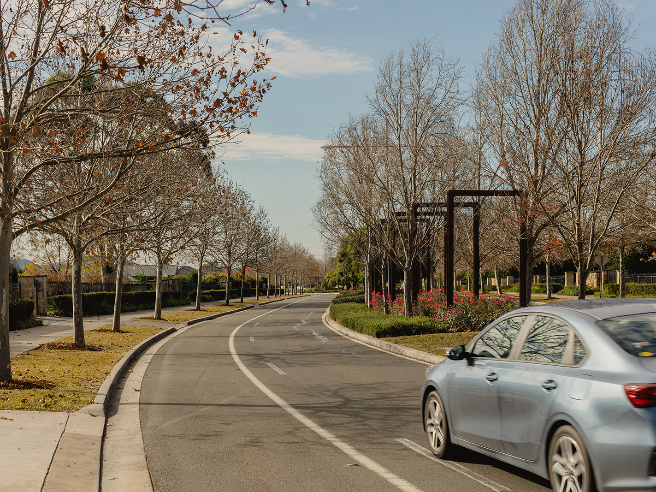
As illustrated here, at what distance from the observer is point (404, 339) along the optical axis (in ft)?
59.2

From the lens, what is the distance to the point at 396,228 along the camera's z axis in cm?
2320

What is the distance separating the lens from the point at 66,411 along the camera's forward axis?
856 cm

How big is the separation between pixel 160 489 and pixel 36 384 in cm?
581

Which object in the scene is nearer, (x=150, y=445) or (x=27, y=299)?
(x=150, y=445)

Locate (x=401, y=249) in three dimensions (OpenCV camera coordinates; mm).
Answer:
(2916, 129, 24320)

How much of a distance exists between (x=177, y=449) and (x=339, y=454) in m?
1.84

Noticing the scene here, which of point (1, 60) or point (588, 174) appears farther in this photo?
point (588, 174)

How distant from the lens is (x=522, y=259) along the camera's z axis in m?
18.8

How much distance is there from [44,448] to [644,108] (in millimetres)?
13669

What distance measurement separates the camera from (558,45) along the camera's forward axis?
1451 centimetres

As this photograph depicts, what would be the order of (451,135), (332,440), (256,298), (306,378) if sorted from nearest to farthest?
(332,440) < (306,378) < (451,135) < (256,298)

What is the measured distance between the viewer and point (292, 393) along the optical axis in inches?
402

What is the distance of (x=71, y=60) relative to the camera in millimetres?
11787

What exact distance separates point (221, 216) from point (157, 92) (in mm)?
24061

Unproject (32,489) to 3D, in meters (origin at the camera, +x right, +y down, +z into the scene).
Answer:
(-2.51, 2.07, 5.19)

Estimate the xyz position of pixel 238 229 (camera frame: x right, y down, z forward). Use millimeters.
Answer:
(-6325, -1172, 43267)

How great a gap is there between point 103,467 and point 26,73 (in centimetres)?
641

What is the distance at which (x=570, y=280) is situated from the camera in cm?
6980

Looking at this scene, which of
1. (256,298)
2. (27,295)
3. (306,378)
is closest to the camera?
(306,378)

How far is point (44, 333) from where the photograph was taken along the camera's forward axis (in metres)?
20.4

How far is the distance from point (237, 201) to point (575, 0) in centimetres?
3018

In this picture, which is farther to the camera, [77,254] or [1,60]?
[77,254]
